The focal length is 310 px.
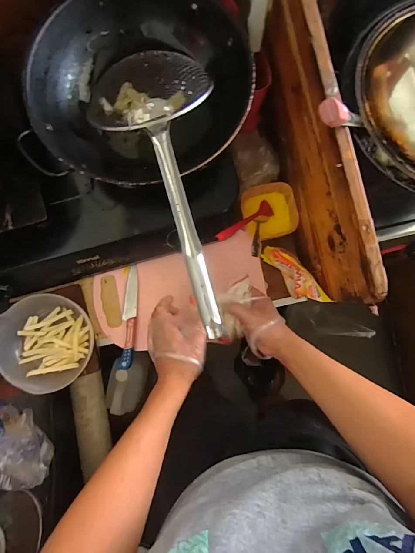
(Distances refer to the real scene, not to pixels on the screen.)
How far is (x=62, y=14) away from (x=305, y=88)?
35.9cm

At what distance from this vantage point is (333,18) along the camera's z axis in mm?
470

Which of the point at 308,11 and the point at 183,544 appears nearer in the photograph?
the point at 183,544

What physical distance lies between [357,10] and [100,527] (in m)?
0.78

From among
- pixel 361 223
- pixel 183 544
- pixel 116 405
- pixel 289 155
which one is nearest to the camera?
pixel 183 544

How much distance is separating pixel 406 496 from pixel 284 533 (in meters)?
0.16

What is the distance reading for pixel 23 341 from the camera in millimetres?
580

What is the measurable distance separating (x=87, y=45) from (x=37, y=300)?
1.468 feet

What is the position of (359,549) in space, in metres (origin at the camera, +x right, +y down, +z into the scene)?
(0.115, 0.207, 0.245)

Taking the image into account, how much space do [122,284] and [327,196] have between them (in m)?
0.41

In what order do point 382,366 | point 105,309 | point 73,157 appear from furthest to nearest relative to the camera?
point 382,366 → point 105,309 → point 73,157

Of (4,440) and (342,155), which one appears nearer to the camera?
(342,155)

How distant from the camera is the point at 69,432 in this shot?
4.099ft

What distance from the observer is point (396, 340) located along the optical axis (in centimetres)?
122.8

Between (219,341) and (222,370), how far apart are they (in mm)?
737

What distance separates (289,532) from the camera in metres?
0.29

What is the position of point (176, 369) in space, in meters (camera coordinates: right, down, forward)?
(-0.045, 0.134, 0.448)

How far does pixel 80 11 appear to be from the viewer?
431mm

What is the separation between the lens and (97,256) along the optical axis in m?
0.55

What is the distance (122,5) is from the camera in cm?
45.1

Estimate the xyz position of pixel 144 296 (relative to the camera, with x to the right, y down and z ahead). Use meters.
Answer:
(-0.128, 0.039, 0.621)

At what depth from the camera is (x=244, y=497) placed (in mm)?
304

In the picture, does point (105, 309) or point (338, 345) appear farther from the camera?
point (338, 345)
